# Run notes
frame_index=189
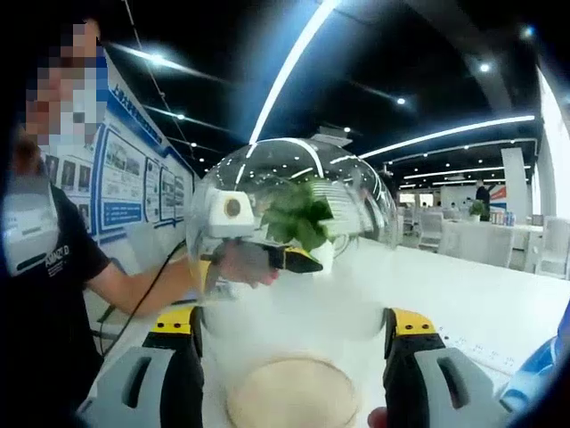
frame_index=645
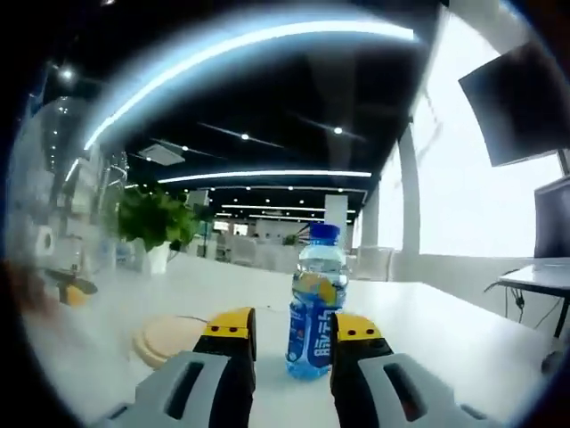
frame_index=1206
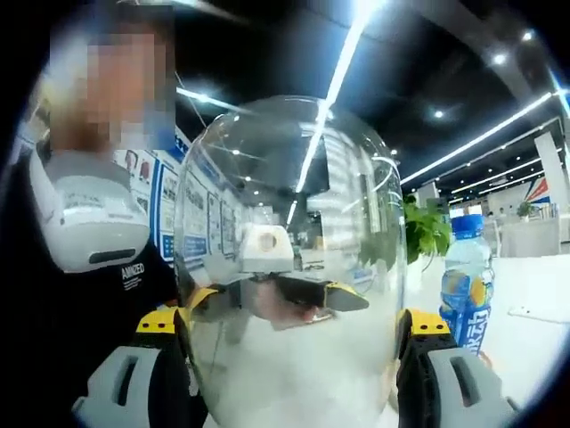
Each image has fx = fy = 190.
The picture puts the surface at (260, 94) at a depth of 212 centimetres.
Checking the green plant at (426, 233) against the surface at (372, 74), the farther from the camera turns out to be the surface at (372, 74).
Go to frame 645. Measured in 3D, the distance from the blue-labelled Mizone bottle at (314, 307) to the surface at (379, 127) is 334 centimetres.
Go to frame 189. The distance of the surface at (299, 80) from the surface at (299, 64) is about 32 centimetres.
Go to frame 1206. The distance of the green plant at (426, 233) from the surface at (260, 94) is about 255 centimetres.
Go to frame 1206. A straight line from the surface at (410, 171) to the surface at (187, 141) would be 481 centimetres long.
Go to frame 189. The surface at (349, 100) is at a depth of 257 centimetres.
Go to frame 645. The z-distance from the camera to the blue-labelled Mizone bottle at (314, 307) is 20 centimetres.
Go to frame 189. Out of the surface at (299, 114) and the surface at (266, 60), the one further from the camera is the surface at (299, 114).
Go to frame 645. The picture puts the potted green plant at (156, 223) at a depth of 51 centimetres.
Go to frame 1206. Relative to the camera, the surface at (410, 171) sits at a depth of 396 centimetres.
